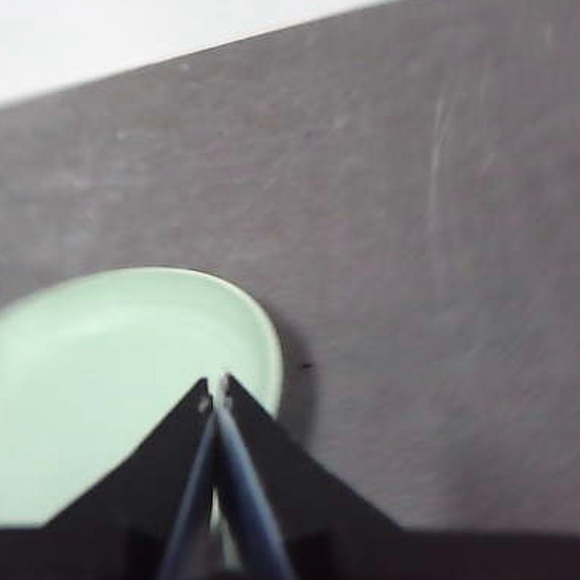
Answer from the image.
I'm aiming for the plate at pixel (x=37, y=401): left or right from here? left
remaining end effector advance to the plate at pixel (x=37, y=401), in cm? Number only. 18.0
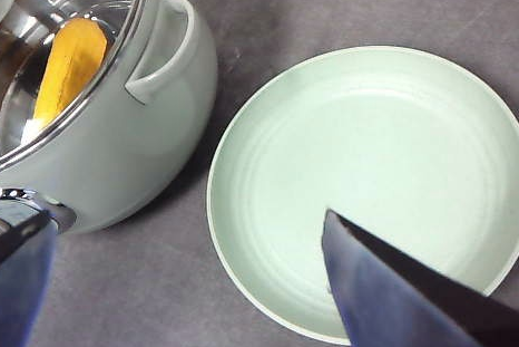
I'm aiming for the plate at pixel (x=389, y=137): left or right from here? right
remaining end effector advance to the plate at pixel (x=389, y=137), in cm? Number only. 20.3
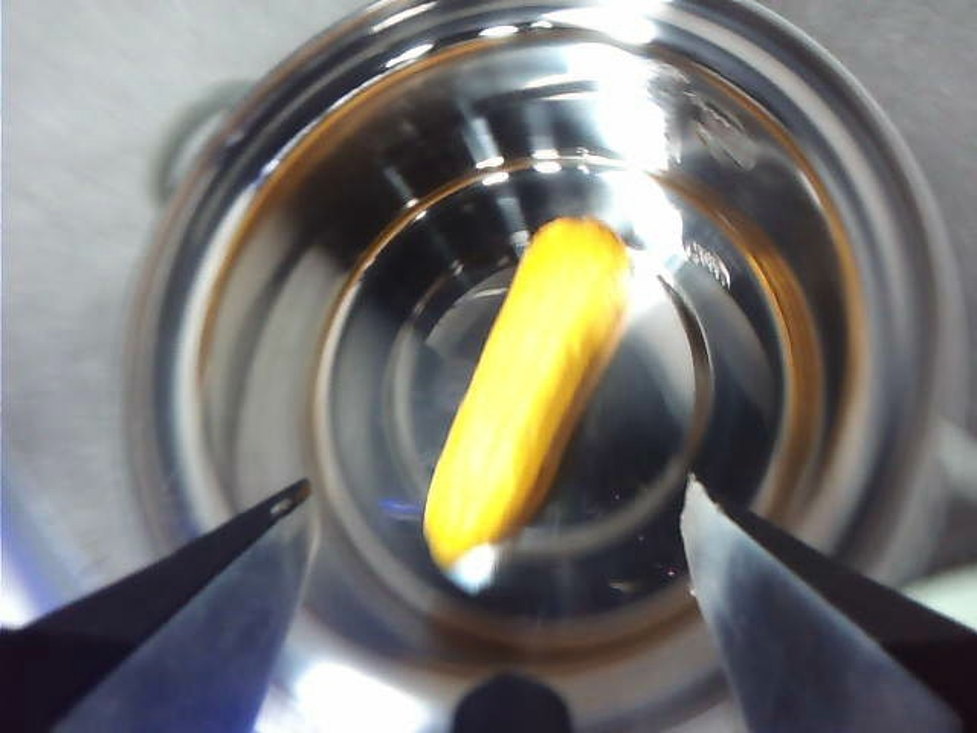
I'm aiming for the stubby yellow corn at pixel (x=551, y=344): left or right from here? right
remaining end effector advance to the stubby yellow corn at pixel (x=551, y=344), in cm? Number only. 10.7
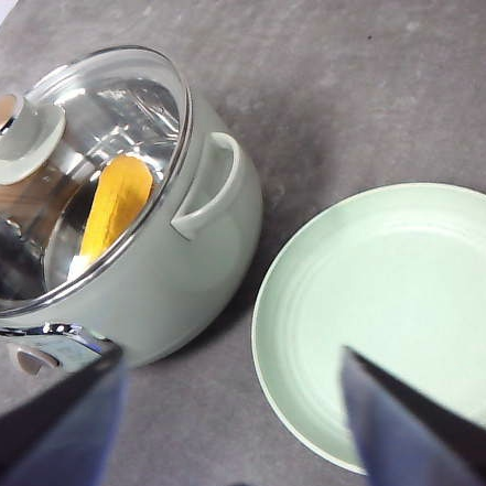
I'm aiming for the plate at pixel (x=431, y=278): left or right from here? right
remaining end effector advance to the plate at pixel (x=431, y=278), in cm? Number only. 20.1
